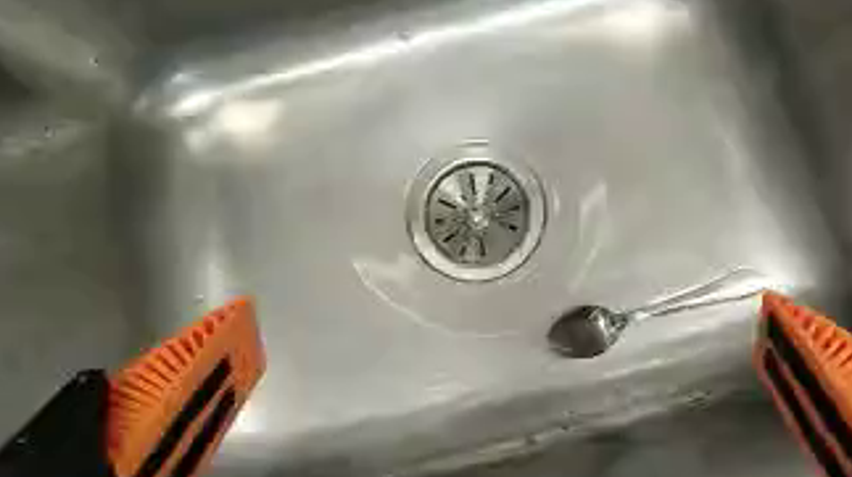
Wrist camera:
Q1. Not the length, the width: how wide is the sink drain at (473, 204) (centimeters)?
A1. roughly 10.8 centimeters

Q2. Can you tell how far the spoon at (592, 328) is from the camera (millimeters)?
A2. roughly 482 millimeters

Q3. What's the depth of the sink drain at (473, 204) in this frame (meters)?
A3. roughly 0.511 meters

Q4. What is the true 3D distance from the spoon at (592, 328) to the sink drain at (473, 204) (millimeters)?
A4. roughly 134 millimeters

